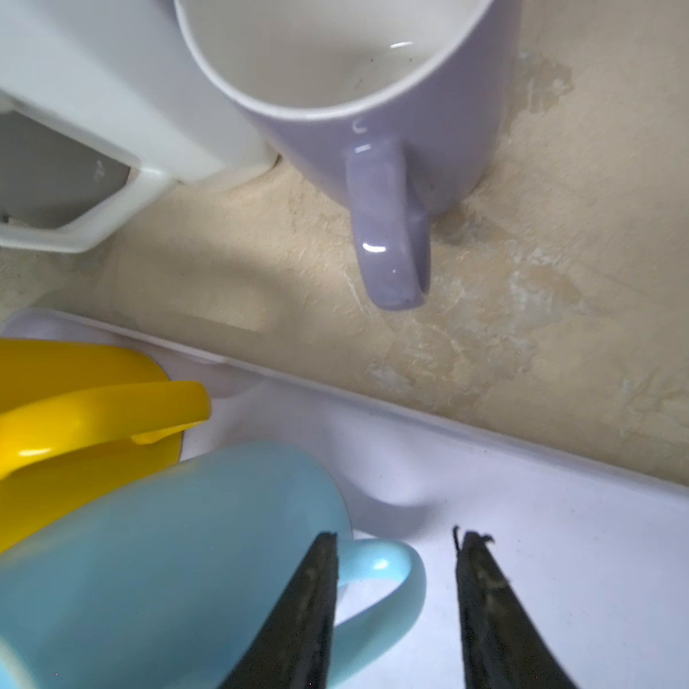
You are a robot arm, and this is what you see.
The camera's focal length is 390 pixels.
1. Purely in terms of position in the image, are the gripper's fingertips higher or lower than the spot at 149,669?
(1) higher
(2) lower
1
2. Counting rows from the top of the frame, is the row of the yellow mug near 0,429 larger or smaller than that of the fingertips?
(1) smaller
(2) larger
1
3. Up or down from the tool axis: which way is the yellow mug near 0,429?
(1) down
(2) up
2
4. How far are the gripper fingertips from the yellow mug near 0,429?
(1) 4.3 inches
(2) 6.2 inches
1
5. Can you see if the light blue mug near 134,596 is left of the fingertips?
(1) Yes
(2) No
1
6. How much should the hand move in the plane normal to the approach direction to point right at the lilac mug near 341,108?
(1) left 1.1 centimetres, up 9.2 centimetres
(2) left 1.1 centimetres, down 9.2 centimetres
1
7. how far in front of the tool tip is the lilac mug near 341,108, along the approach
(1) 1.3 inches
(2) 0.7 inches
1
